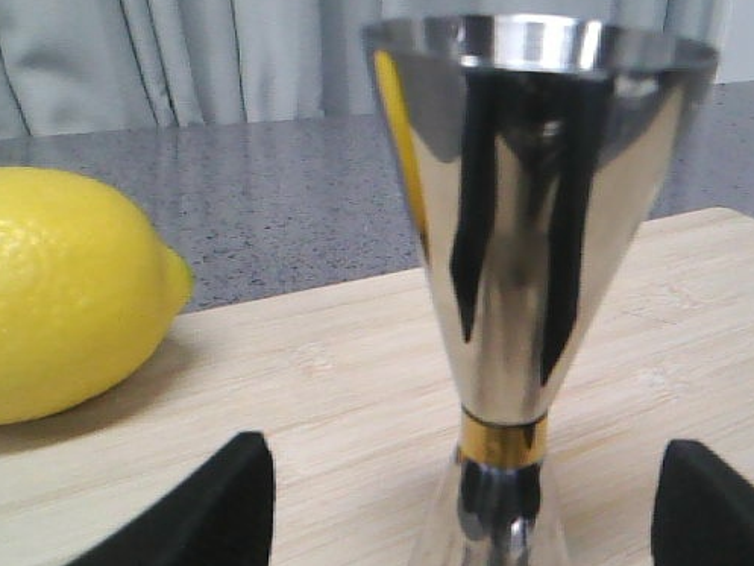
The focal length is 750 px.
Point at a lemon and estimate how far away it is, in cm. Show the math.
Location: (87, 290)
Edges: (87, 178), (87, 396)
Apparent size = 396 - 178 = 218 px
Real size ~ 5.7 cm
Depth = focal length * real size / apparent size = 750 * 5.7 / 218 = 19.6 cm
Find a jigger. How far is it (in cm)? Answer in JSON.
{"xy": [536, 126], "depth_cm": 8.3}
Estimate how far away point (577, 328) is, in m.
0.106
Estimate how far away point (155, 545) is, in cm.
8.0
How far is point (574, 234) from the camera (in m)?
0.093
